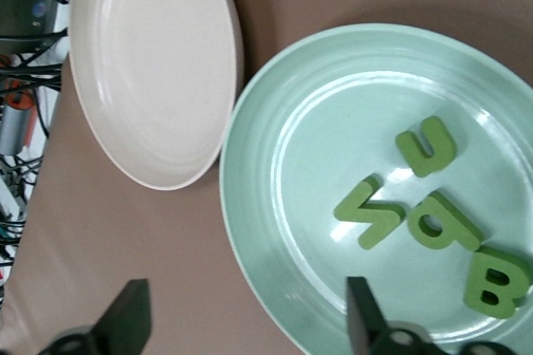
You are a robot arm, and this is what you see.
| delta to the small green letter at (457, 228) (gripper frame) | 0.097 m right, then 0.015 m up, then 0.028 m forward. |
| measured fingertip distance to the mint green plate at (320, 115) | 0.106 m. |
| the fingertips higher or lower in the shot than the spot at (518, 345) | Higher. |
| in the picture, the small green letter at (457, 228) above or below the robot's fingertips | Above. |
